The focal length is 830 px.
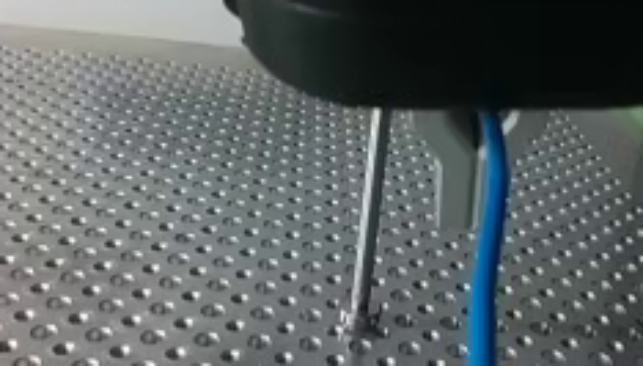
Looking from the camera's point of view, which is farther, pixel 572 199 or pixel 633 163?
pixel 633 163

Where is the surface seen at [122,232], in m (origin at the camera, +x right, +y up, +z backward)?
(-0.093, -0.023, -0.403)

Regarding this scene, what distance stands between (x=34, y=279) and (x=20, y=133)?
0.165 m

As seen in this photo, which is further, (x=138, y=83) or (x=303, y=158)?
(x=138, y=83)

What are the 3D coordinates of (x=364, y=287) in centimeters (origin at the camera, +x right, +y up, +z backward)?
(1.7, -4.3, -34.0)

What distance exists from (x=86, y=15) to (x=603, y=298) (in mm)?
936

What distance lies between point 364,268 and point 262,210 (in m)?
0.111

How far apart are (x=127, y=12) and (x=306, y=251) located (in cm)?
83.8

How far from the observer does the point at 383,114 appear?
308 millimetres

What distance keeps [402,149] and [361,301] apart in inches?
7.95

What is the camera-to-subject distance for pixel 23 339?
0.323m

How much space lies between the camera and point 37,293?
35.9cm

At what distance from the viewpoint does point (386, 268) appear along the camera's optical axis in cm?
39.1

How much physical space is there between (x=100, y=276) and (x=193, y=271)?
0.039 m

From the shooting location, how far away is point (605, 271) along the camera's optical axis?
406mm

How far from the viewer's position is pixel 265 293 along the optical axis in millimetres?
368

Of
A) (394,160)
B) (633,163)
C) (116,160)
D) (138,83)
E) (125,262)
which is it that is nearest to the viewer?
(125,262)

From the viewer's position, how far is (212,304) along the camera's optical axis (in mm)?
354

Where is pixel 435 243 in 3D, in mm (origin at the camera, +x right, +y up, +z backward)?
(58, -31, -418)

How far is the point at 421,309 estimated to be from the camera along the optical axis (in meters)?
0.365

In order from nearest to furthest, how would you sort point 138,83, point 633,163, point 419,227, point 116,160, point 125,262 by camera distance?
point 125,262 → point 419,227 → point 116,160 → point 633,163 → point 138,83

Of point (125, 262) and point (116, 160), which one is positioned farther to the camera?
point (116, 160)

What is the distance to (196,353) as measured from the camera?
32.3cm
